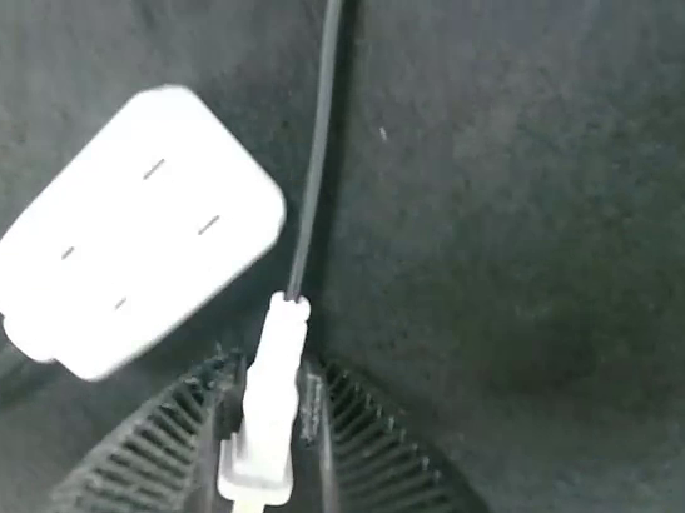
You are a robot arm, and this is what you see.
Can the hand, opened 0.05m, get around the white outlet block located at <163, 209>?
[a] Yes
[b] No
[a]
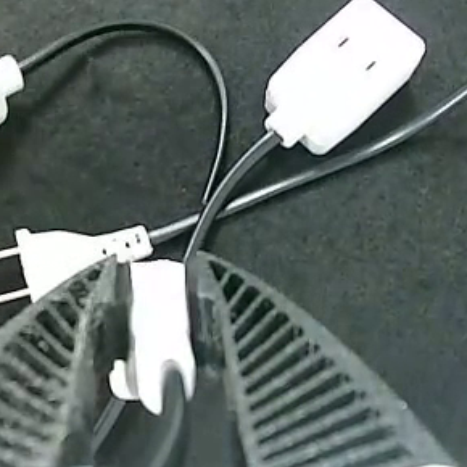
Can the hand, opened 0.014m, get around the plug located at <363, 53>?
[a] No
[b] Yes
[a]
